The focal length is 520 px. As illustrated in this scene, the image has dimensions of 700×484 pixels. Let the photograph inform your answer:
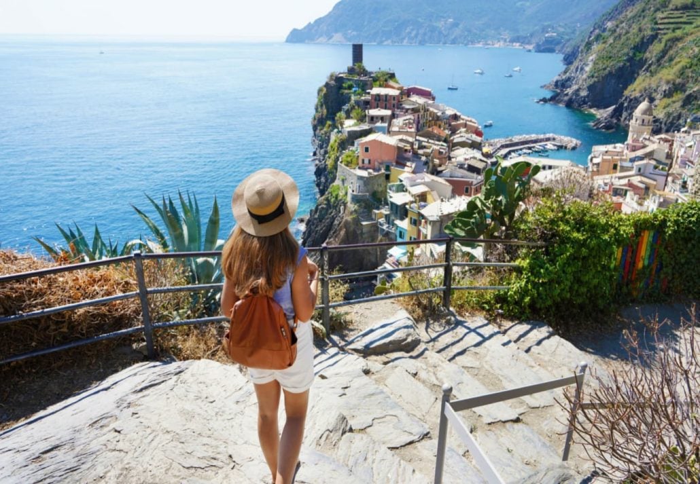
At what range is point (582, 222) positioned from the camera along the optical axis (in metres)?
5.87

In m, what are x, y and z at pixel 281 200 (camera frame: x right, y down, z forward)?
(-0.29, -0.18, 2.20)

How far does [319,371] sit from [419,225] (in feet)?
102

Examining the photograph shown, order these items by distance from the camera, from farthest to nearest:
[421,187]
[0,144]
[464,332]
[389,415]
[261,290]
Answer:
[0,144] > [421,187] > [464,332] > [389,415] > [261,290]

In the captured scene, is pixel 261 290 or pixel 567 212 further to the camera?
pixel 567 212

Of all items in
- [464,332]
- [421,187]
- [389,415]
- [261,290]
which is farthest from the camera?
[421,187]

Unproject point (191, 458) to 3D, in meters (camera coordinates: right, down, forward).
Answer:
(-0.82, 1.12, 2.69)

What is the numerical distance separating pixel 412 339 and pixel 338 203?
4051 cm

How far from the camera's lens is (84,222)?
39.7 meters

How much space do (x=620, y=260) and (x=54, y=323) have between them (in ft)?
19.8

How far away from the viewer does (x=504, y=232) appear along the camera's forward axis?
6.54 m

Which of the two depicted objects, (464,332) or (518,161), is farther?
(518,161)

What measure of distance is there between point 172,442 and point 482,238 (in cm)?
440

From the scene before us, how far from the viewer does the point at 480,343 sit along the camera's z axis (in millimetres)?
5055

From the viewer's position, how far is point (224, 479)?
259cm

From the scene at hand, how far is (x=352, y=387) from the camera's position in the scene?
379cm

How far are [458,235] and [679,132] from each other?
77095 millimetres

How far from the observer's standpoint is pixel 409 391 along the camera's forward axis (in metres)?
4.03

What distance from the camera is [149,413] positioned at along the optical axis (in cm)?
303

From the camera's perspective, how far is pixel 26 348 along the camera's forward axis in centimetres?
379

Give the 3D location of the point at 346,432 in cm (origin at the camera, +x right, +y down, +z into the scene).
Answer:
(-2, 115, 314)

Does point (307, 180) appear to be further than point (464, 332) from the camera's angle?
Yes

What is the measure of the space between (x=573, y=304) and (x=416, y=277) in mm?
1810
